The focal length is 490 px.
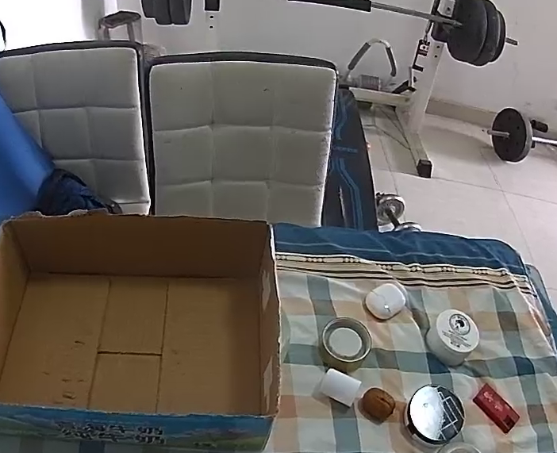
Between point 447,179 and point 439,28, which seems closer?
point 439,28

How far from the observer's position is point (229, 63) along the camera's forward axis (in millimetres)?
949

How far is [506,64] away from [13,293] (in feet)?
8.707

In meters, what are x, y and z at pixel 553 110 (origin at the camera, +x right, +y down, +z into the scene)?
(1.679, -0.778, 2.587)

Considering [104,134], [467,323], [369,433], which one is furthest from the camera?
[104,134]

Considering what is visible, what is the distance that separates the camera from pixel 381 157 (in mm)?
2255

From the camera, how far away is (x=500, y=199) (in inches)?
86.81

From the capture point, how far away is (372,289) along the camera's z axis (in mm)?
686

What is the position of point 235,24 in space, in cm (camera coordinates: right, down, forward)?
(-16.9, -98.1, 220.6)

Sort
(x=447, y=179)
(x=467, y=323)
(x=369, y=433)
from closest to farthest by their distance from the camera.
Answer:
(x=369, y=433) → (x=467, y=323) → (x=447, y=179)

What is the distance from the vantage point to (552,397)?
0.589m

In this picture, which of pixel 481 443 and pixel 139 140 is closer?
pixel 481 443

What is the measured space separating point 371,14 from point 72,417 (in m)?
2.256

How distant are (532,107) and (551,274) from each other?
118.7 cm

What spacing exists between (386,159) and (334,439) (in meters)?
1.880

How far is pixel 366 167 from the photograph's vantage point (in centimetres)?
189.0

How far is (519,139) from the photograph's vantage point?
7.603 feet

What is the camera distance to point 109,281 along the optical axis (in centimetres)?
63.3

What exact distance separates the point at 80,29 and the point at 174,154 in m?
1.062

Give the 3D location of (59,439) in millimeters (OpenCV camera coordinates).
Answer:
(-243, 234, 467)

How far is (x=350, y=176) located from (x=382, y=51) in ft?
2.801

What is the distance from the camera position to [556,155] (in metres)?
2.680

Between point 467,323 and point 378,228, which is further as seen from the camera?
point 378,228
